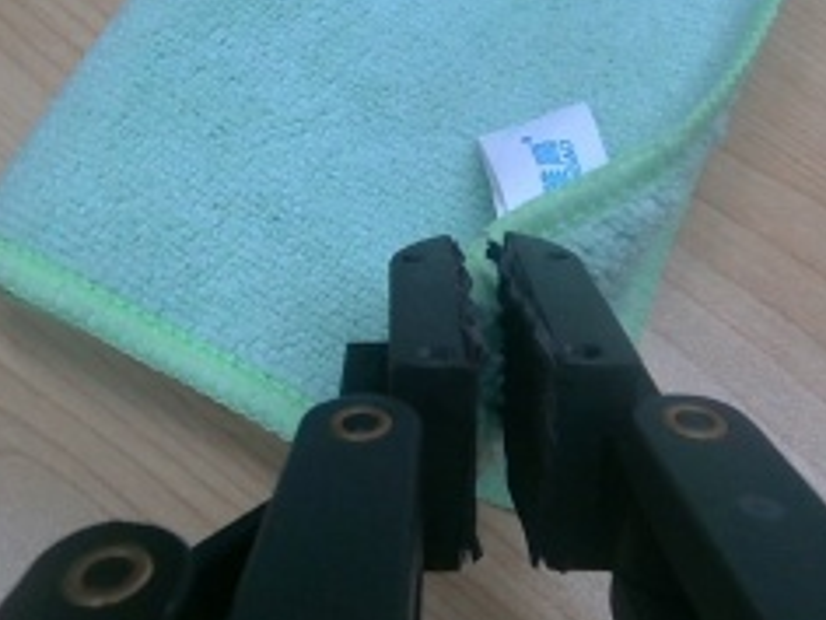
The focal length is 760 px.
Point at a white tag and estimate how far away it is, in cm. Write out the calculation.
Location: (544, 152)
Edges: (488, 176), (601, 137)
Apparent size = sqrt((601 - 488)^2 + (176 - 137)^2) = 120 px
Real size: about 2.2 cm
Depth = focal length * real size / apparent size = 760 * 2.2 / 120 = 13.9 cm
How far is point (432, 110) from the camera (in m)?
0.146
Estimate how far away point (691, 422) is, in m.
0.070
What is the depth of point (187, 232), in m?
0.133
